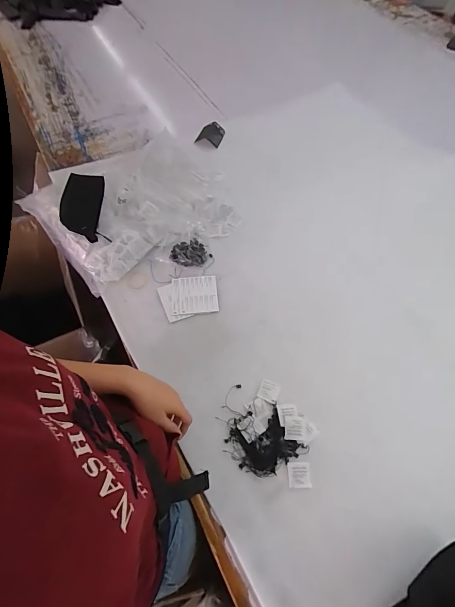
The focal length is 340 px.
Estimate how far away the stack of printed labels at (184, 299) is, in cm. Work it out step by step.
Edge pixels: (160, 302), (217, 289)
Real size ≈ 13.7 cm
Apparent size = sqrt((217 - 160)^2 + (302 - 289)^2) = 58 px
Depth = focal length * real size / apparent size = 340 * 13.7 / 58 = 80.3 cm
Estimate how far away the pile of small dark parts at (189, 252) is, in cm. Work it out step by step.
Edge pixels: (169, 254), (210, 254)
Real size ≈ 10.1 cm
Apparent size = 210 - 169 = 41 px
Depth = focal length * real size / apparent size = 340 * 10.1 / 41 = 83.8 cm
